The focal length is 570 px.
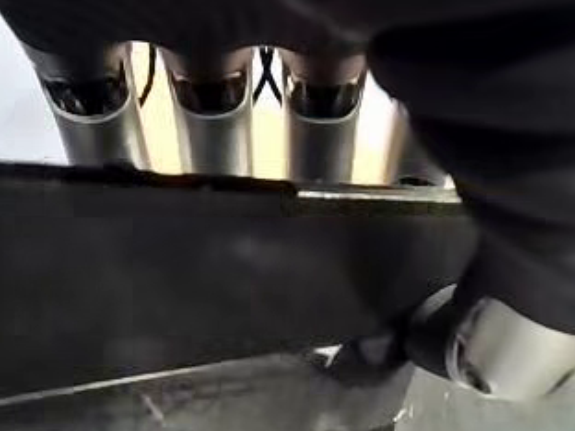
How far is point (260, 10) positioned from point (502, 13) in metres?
0.036

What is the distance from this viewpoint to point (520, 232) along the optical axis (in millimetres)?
79

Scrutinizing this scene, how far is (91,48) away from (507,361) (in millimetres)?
89

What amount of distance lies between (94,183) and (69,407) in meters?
0.055

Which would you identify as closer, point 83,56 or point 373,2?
point 373,2

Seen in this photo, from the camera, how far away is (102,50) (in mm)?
100

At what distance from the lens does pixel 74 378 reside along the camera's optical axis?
12.3 cm

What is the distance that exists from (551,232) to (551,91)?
2.4cm

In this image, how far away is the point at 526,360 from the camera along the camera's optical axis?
0.103 m

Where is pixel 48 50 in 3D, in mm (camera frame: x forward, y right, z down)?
(99, -38, -26)

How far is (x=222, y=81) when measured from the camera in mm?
135

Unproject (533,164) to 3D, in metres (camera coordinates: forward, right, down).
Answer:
(0.065, 0.026, -0.005)

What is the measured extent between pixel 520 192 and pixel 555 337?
0.041 m

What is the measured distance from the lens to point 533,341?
0.099m

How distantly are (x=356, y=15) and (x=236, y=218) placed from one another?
6.6 centimetres

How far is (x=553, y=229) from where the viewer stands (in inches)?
2.87

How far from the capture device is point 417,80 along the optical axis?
0.216ft

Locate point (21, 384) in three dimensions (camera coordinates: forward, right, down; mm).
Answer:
(119, -58, 36)

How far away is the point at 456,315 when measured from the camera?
11.7 cm
